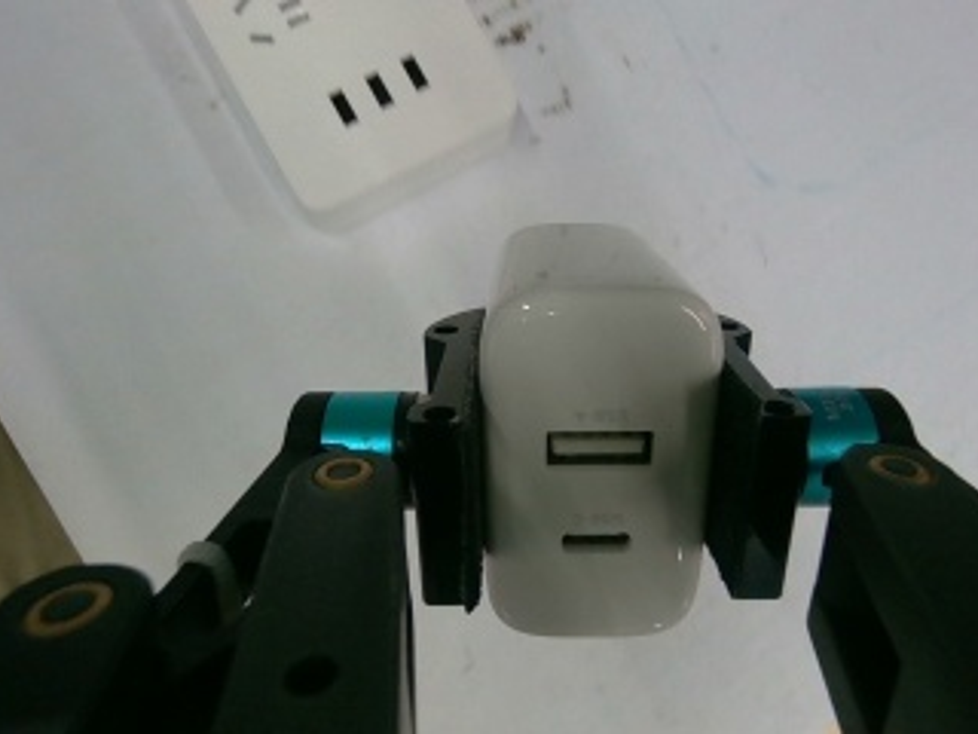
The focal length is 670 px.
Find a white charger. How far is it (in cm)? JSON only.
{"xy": [600, 337], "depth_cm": 8.7}
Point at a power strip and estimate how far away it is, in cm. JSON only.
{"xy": [371, 84], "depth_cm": 22.9}
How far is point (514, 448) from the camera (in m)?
0.092
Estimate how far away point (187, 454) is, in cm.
24.5
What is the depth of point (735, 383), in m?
0.091
